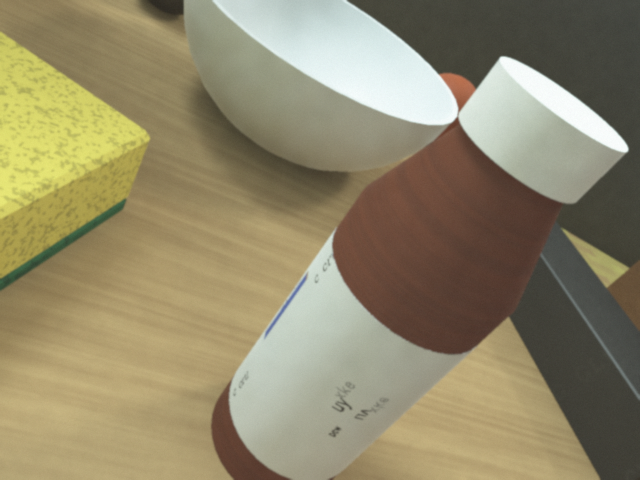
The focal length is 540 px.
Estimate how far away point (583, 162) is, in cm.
9.7
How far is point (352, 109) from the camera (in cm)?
24.3
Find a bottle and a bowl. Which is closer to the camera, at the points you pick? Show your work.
Bottle: pixel (411, 280), depth: about 10.9 cm
Bowl: pixel (306, 102), depth: about 24.2 cm
Depths: 10.9 < 24.2
Closer: bottle
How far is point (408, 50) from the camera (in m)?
0.362
